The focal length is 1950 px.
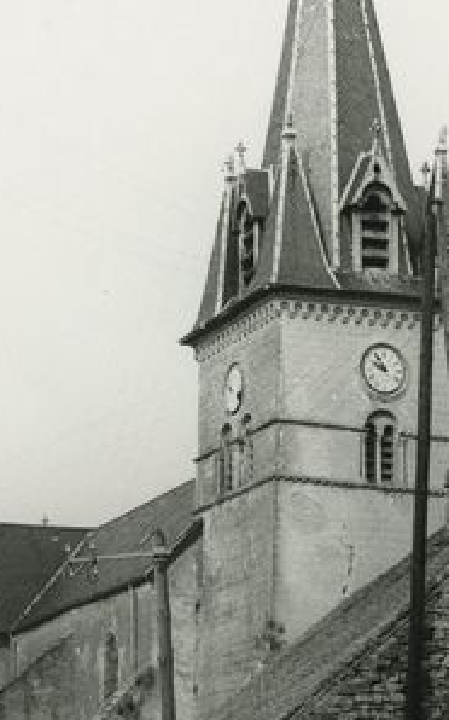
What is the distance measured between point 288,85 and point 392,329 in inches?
306

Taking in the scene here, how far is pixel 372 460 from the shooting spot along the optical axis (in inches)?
1827

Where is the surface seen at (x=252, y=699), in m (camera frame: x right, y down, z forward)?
(0.42, 5.10, 29.21)

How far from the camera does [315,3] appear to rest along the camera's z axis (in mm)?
49973

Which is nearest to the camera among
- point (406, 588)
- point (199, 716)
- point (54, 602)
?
point (406, 588)

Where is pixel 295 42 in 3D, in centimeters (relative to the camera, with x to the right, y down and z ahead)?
(182, -811, 5049)

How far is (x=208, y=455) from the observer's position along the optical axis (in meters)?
49.6

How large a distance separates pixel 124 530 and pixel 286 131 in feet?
50.0

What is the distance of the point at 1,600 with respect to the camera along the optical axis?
5988 centimetres

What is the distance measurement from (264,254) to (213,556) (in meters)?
7.53

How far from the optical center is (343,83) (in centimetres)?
4958

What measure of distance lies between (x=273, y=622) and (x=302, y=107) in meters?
14.0

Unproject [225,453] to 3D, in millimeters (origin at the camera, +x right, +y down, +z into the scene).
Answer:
(30, 2319, 48696)

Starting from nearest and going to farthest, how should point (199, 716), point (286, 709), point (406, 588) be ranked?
point (286, 709) < point (406, 588) < point (199, 716)

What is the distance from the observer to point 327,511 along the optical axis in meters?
45.2

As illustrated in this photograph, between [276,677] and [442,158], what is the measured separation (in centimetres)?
2053

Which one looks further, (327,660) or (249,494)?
(249,494)

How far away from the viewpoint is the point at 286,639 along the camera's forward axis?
43.4 m

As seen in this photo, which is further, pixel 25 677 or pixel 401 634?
pixel 25 677

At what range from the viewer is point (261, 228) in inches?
1934

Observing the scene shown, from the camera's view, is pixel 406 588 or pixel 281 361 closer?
pixel 406 588

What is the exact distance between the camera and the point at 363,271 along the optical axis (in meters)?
47.9

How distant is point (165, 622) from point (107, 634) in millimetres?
29559
